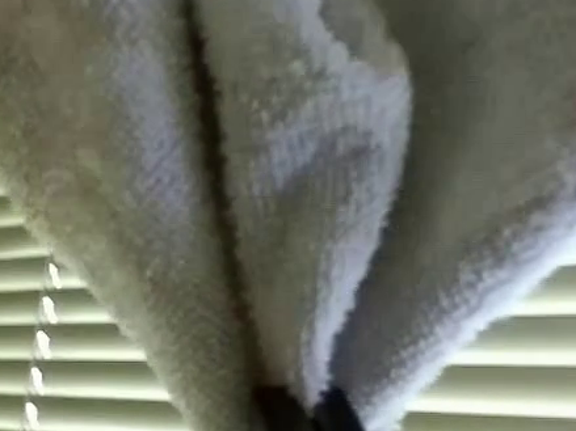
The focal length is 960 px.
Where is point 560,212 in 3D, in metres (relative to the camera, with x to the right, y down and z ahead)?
(0.040, 0.000, 0.154)

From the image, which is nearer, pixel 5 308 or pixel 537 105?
pixel 537 105

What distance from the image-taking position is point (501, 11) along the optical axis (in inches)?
6.18

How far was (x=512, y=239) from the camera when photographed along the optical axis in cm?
15.4

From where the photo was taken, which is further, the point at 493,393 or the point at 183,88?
the point at 493,393

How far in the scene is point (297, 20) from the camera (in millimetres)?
152

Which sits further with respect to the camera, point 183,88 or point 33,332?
point 33,332

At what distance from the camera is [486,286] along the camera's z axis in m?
0.157

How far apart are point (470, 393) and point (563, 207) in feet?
0.845

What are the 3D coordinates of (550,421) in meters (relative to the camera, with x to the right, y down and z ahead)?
(0.099, 0.079, 0.382)

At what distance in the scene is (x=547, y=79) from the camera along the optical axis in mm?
153

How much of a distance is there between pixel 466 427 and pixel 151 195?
0.897ft

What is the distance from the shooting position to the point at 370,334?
16.0 centimetres

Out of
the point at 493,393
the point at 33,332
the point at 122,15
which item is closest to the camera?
the point at 122,15

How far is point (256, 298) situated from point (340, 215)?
1.9cm

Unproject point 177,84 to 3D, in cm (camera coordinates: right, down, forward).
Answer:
(-1.8, -2.1, 15.5)

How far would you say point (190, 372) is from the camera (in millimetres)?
158

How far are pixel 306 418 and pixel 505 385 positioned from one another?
0.848 feet

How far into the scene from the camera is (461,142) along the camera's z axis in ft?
0.522

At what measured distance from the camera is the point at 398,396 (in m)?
0.163

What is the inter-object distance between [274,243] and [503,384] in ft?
0.861

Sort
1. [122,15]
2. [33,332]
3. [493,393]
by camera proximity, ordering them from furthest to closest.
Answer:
[33,332] > [493,393] > [122,15]

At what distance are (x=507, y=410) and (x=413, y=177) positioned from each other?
0.828 ft
